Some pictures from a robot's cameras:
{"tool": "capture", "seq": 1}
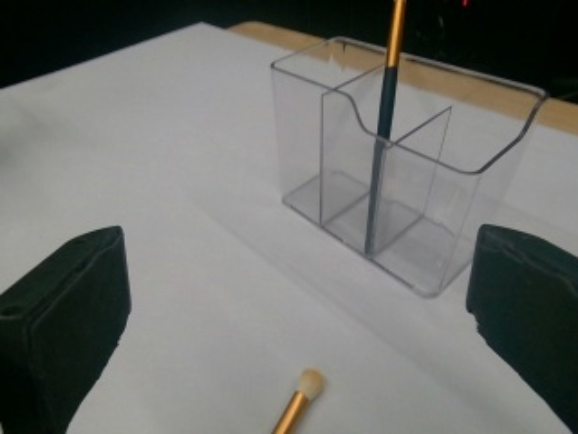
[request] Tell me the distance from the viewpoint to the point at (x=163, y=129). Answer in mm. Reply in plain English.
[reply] That's 383 millimeters.
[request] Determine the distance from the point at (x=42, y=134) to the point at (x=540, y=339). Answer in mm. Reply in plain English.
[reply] Just about 449 millimeters.
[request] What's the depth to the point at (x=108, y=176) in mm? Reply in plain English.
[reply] Estimated at 328 millimeters.
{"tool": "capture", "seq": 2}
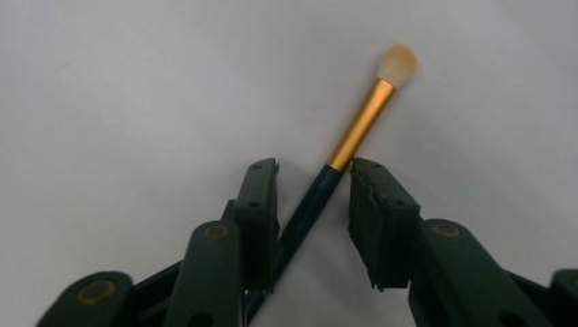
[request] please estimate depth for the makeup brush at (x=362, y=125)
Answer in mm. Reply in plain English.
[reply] 106 millimeters.
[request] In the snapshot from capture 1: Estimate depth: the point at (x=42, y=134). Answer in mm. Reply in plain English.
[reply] That's 389 millimeters.
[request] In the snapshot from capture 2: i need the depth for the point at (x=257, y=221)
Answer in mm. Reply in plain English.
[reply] That's 69 millimeters.
